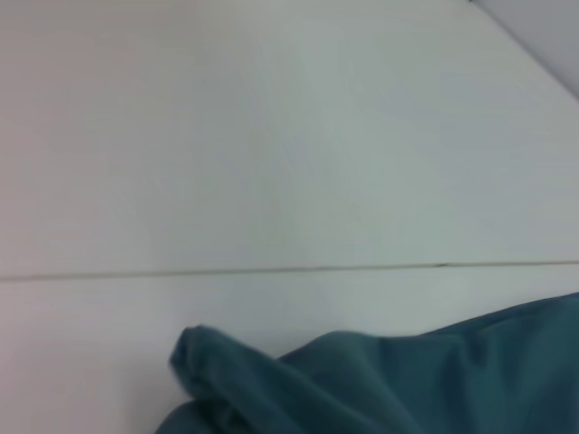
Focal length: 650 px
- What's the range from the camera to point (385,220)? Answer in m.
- 0.507 m
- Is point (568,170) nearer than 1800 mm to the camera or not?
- yes
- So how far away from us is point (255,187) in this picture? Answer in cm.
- 47.5 cm
